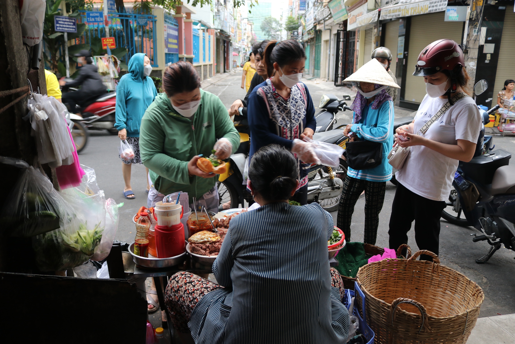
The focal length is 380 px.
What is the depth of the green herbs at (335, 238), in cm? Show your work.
Endpoints: (336, 229), (328, 245)
Physical span ≈ 12.2 cm
Span in pixels = √((336 − 328)² + (245 − 229)²) = 18 px
Depth = focal length × physical span / span in pixels = 380 × 12.2 / 18 = 257.6 cm
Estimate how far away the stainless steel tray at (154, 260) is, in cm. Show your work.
Endpoints: (128, 248), (184, 259)
Physical span ≈ 31.5 cm
Span in pixels = √((184 − 128)² + (259 − 248)²) = 57 px
Depth = focal length × physical span / span in pixels = 380 × 31.5 / 57 = 210.0 cm
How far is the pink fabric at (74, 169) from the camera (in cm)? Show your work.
Endpoints: (67, 125), (83, 175)
Physical span ≈ 27.9 cm
Span in pixels = √((83 − 67)² + (175 − 125)²) = 52 px
Depth = focal length × physical span / span in pixels = 380 × 27.9 / 52 = 203.9 cm
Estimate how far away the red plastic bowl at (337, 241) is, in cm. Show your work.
Endpoints: (339, 228), (330, 249)
Physical span ≈ 14.6 cm
Span in pixels = √((339 − 330)² + (249 − 228)²) = 23 px
Depth = focal length × physical span / span in pixels = 380 × 14.6 / 23 = 241.2 cm
